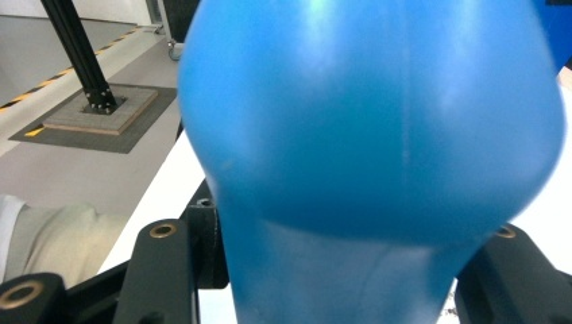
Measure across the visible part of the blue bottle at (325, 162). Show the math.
Physical size ~ 5.9 cm
Opposite edges: (201, 162), (556, 162)
Apparent size = 556 - 201 = 355 px
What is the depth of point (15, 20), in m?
2.43
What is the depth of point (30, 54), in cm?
192.1
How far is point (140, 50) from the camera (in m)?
2.04
